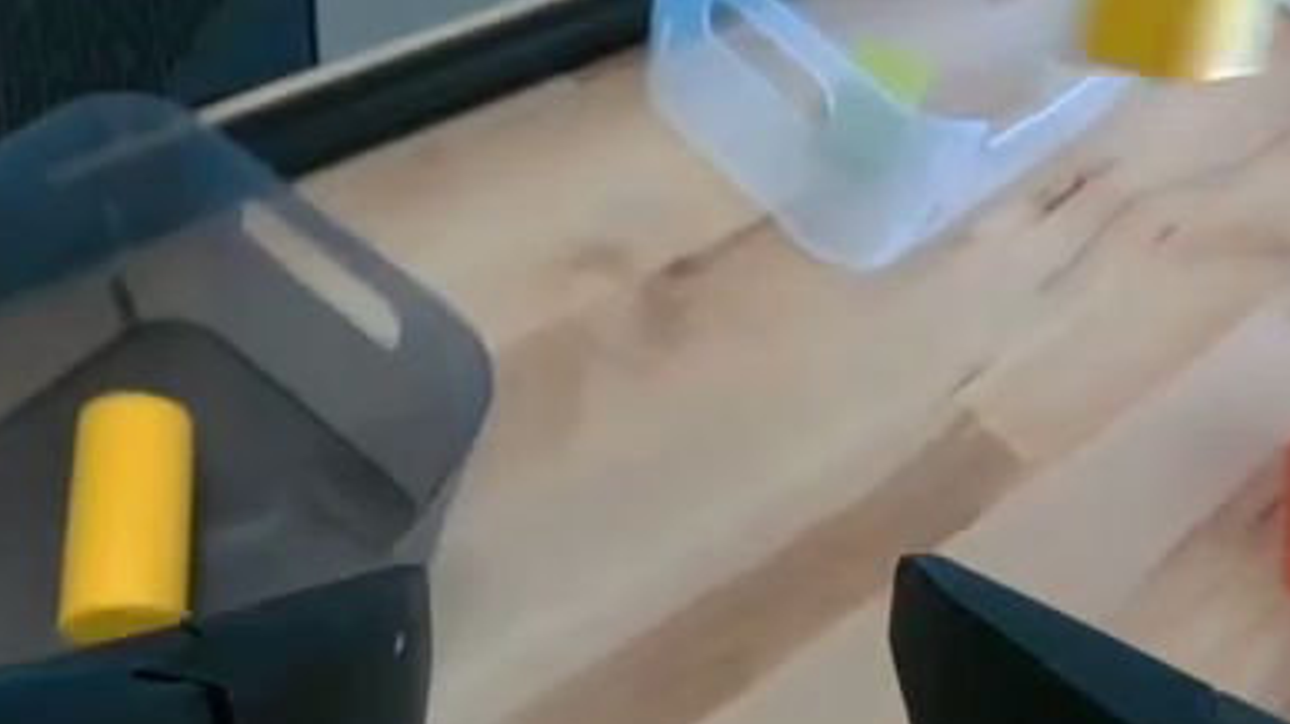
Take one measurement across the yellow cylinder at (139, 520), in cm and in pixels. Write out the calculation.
Physical size ≈ 3.2 cm
Edges: (66, 515), (196, 525)
Apparent size = √((196 − 66)² + (525 − 515)²) = 130 px
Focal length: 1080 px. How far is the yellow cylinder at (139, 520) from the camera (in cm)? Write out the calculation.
Depth = focal length × physical size ÷ apparent size = 1080 × 3.2 ÷ 130 = 26.6 cm
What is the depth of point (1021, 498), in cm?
35.3
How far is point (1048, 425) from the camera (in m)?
0.370
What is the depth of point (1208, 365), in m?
0.394
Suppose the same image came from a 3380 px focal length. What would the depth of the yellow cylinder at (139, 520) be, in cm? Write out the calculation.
Depth = focal length × physical size ÷ apparent size = 3380 × 3.2 ÷ 130 = 83.2 cm
